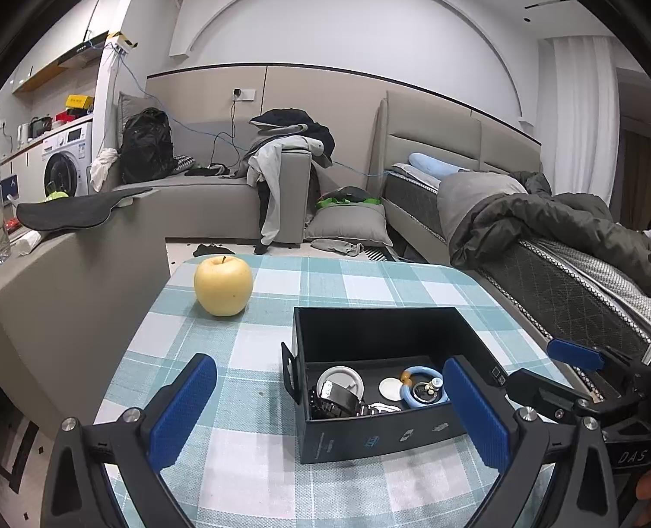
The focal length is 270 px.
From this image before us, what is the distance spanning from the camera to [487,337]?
335 mm

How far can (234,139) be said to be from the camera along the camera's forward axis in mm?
1554

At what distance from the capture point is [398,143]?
1723 mm

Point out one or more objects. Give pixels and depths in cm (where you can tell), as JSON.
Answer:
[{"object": "checked tablecloth", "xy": [251, 365], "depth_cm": 25.3}, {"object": "blue ring", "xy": [423, 385]}, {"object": "yellow apple", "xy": [223, 285], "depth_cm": 28.5}, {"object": "smaller white disc", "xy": [390, 387], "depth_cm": 24.2}, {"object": "metal watch", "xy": [337, 397], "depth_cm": 18.8}]

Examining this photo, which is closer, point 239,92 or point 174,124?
point 174,124

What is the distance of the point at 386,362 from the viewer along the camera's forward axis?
27.6 centimetres

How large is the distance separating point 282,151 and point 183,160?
79.2 cm

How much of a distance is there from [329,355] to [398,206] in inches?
57.60

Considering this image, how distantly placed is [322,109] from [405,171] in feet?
2.58

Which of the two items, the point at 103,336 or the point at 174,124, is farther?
the point at 174,124

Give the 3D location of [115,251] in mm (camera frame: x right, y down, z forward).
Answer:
(-282, -23, 275)

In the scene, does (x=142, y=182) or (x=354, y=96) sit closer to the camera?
(x=142, y=182)

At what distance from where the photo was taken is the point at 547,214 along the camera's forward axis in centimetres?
52.1

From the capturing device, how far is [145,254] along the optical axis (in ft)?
1.17

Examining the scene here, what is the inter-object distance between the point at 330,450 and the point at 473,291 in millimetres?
431

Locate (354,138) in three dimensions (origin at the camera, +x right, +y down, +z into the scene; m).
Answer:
(0.208, -0.939, 1.815)

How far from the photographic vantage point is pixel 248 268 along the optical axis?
318mm

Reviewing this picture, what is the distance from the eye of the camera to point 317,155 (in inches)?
52.76
